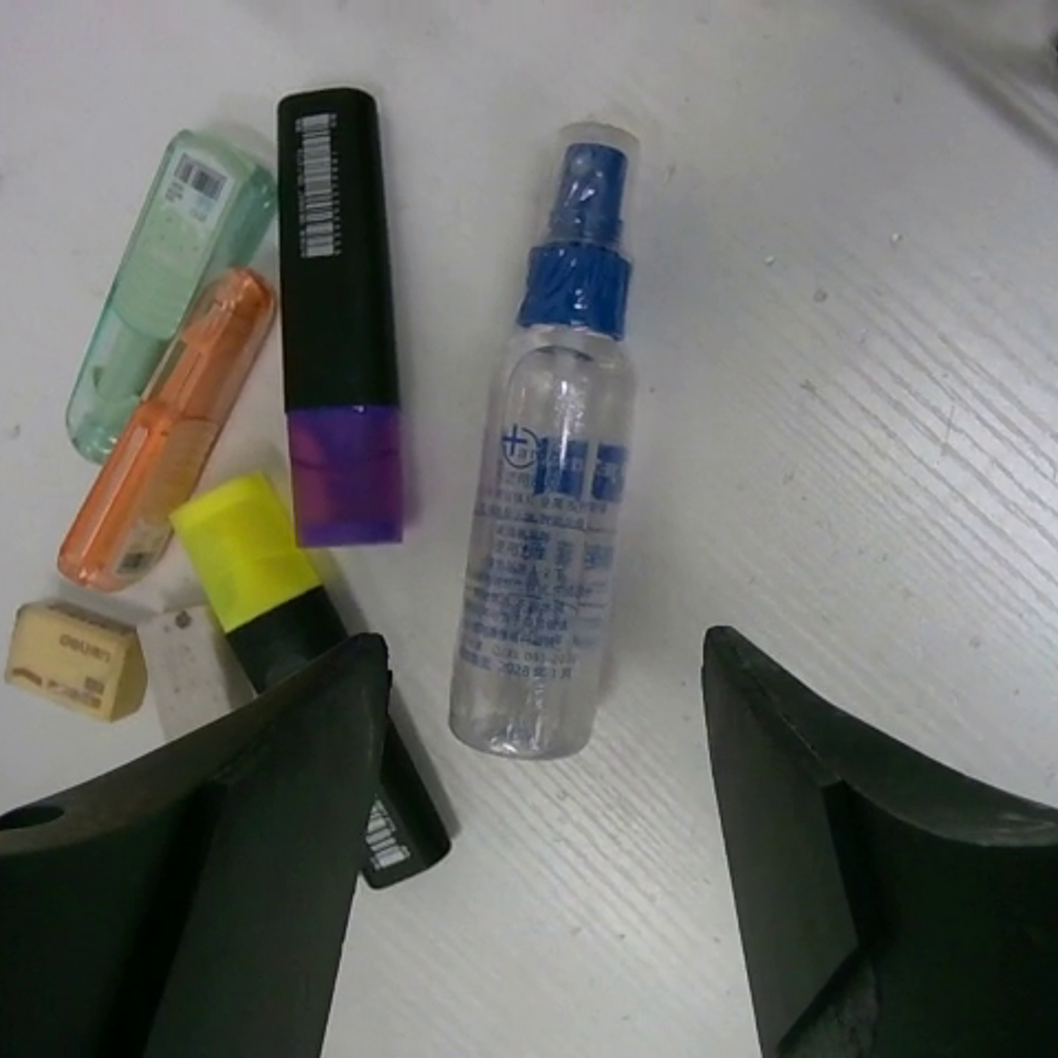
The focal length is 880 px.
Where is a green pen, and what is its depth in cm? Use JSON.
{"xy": [210, 203], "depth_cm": 20.1}
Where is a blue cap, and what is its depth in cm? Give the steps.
Pixel: (578, 270)
Edges: (570, 325), (595, 142)
Apparent span = sqrt((595 - 570)^2 + (325 - 142)^2) = 185 px
True span ≈ 4.0 cm
Distance = focal length * true span / apparent span = 880 * 4.0 / 185 = 19.0 cm
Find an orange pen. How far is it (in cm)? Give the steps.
Pixel: (117, 538)
Edges: (93, 588), (251, 272)
Apparent span = sqrt((251 - 93)^2 + (588 - 272)^2) = 353 px
True span ≈ 8.4 cm
Distance = focal length * true span / apparent span = 880 * 8.4 / 353 = 20.9 cm
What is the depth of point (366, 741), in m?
0.13
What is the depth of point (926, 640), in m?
0.19
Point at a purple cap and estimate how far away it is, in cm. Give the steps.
Pixel: (347, 479)
Edges: (342, 409), (349, 543)
Apparent span = sqrt((349 - 342)^2 + (543 - 409)^2) = 134 px
True span ≈ 3.0 cm
Distance = focal length * true span / apparent span = 880 * 3.0 / 134 = 19.7 cm
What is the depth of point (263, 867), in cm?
9.0
